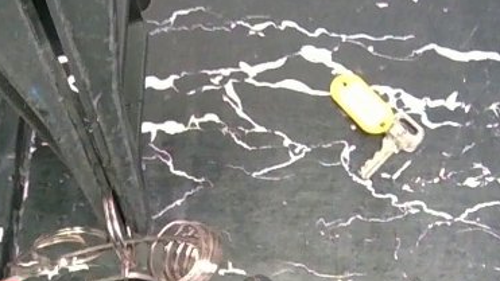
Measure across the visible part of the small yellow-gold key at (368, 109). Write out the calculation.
True size ≈ 4.9 cm
Edges: (336, 77), (388, 129)
Apparent size = √((388 - 336)² + (129 - 77)²) = 74 px
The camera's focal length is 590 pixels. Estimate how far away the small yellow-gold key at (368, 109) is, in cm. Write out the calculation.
Distance = focal length × true size / apparent size = 590 × 4.9 / 74 = 39.1 cm
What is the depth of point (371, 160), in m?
0.369
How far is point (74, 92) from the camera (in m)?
0.154
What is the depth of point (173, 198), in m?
0.367
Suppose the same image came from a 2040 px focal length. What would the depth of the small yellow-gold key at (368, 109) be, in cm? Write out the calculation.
Distance = focal length × true size / apparent size = 2040 × 4.9 / 74 = 135.1 cm
